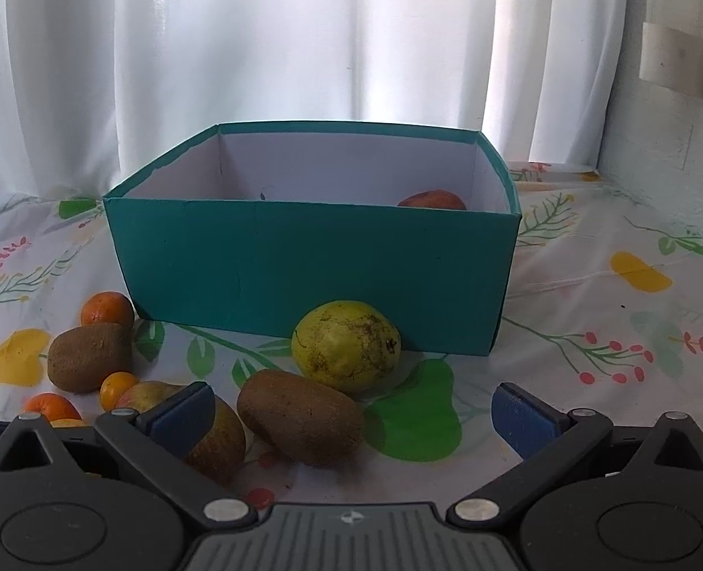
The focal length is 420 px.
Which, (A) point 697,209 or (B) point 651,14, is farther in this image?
(A) point 697,209

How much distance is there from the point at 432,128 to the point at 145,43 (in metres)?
0.350

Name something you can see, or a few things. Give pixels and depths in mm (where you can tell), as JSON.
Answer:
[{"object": "teal box", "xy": [311, 266], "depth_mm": 265}, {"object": "red apple", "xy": [431, 199]}, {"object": "yellow-green fruit", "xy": [345, 337], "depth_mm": 233}]

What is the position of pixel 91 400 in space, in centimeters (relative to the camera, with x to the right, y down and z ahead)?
(-17.7, 7.8, 24.3)

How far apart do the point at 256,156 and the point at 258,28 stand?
0.168m

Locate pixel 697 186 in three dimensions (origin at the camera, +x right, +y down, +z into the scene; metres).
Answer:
(0.465, -0.134, 0.420)

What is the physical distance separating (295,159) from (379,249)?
23.1 cm

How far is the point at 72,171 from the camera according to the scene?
1.559ft

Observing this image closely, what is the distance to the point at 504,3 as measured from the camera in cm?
43.5

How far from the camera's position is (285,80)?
18.93 inches

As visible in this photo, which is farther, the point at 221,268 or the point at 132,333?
the point at 132,333

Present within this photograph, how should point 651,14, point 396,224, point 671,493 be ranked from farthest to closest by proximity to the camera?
point 651,14, point 396,224, point 671,493

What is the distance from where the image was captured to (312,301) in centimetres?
28.1

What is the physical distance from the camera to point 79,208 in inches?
19.37

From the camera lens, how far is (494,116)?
542 millimetres

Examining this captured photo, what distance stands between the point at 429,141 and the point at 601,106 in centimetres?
36.7

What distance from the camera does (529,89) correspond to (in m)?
0.520

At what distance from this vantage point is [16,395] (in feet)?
0.774
